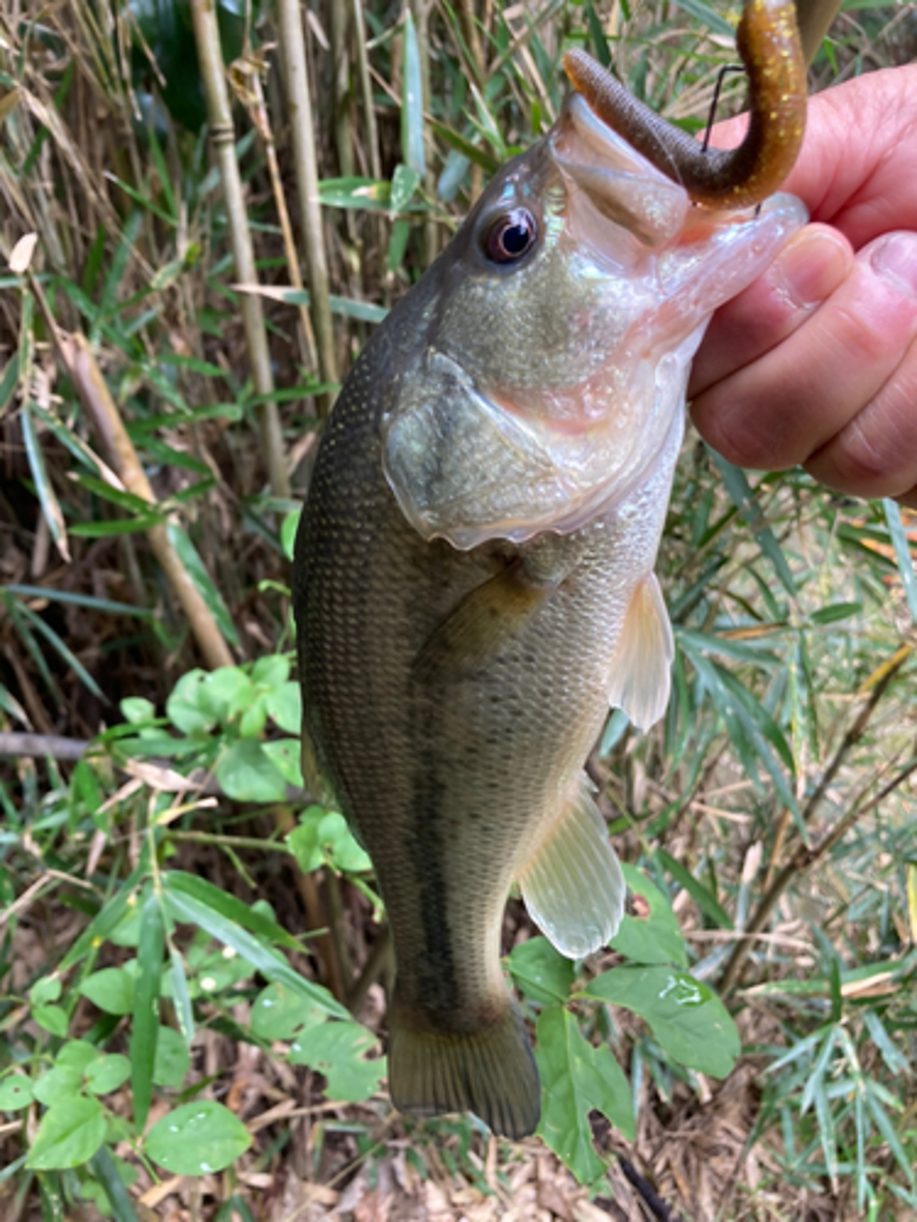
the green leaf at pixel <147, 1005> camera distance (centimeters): 37
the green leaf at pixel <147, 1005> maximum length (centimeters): 9
